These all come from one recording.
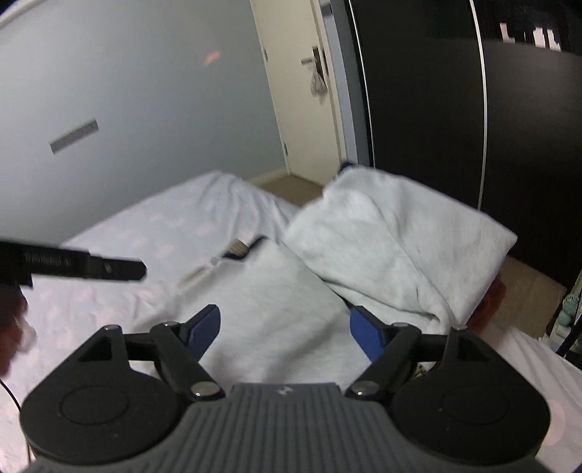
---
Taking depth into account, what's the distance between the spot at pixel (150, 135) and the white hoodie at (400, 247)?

205.3 cm

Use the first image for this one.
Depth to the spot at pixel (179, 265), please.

69.2 cm

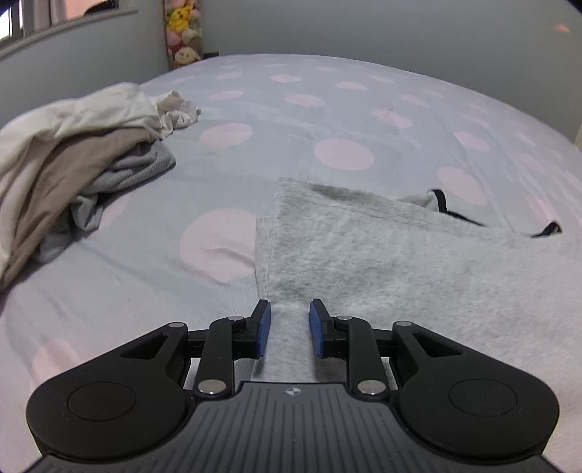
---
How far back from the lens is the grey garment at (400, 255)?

17.8 cm

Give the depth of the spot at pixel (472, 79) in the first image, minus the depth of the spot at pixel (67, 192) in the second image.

65.5 cm

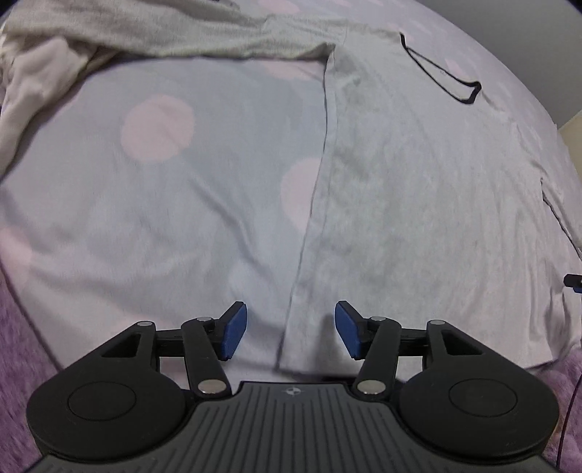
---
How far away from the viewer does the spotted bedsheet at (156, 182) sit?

16.3 cm

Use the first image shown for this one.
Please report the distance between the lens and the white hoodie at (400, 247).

29.2 cm

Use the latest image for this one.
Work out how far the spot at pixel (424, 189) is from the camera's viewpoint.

23.1 cm

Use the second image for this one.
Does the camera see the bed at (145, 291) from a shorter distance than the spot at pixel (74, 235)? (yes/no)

Yes

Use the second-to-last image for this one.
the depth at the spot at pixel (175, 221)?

20.9 cm

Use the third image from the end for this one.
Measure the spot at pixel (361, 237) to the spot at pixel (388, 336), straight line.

24.1 cm

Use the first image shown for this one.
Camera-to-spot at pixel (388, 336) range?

9.2 cm

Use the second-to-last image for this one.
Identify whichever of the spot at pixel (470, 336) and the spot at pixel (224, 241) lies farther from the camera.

The spot at pixel (224, 241)

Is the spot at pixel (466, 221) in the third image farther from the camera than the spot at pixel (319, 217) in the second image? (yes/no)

Yes

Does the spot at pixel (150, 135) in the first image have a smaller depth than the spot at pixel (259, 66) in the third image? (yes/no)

No

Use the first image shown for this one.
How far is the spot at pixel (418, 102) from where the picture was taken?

116.8 cm

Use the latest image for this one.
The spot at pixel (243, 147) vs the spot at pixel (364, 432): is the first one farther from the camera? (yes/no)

Yes

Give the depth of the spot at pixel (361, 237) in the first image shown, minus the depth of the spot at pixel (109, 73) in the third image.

14.2 cm

